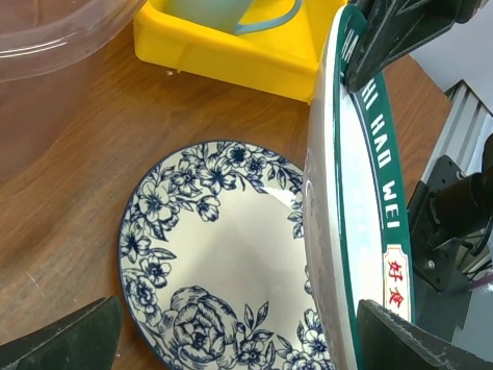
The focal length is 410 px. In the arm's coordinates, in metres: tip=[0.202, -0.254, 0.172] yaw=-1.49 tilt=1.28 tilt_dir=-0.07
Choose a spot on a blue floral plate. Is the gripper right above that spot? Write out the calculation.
Blue floral plate: pixel (216, 287)
Where the gripper would land: (140, 358)
Offset right in the image ≈ 0.051 m
Offset up in the image ≈ 0.056 m
Image right, in the arm's axes = (cos(yaw), sin(yaw)) = (cos(-1.49), sin(-1.49)) = (0.081, -0.997)
Image up, in the arm's axes = (-sin(yaw), cos(yaw)) = (0.997, 0.081)
Move = offset right × image right + offset up × image up = 0.051 × (0.081, -0.997) + 0.056 × (0.997, 0.081) = (0.060, -0.046) m
Target = tip + move = (0.202, -0.254) + (0.060, -0.046) = (0.262, -0.300) m
Distance to move = √(0.060² + (-0.046)²) = 0.076 m
Lined up (within 0.02 m)? 0.076 ≥ 0.02, so no
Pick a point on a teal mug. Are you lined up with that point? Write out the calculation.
Teal mug: pixel (212, 7)
Where the gripper would land: (140, 358)
Offset right in the image ≈ 0.018 m
Offset up in the image ≈ 0.293 m
Image right, in the arm's axes = (cos(yaw), sin(yaw)) = (cos(-1.49), sin(-1.49)) = (0.081, -0.997)
Image up, in the arm's axes = (-sin(yaw), cos(yaw)) = (0.997, 0.081)
Move = offset right × image right + offset up × image up = 0.018 × (0.081, -0.997) + 0.293 × (0.997, 0.081) = (0.294, 0.006) m
Target = tip + move = (0.202, -0.254) + (0.294, 0.006) = (0.496, -0.248) m
Distance to move = √(0.294² + 0.006²) = 0.294 m
Lined up (within 0.02 m)? 0.294 ≥ 0.02, so no
